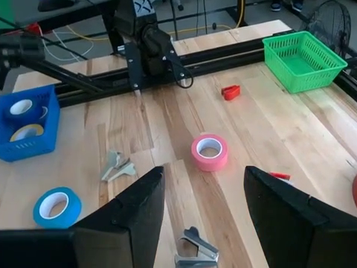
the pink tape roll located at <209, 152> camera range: 0.426 m.
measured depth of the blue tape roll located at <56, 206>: 0.389 m.
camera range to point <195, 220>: 0.350 m.
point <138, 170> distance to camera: 0.419 m.
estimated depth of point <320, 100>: 0.480 m.
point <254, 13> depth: 2.614 m.
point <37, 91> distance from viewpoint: 0.521 m.
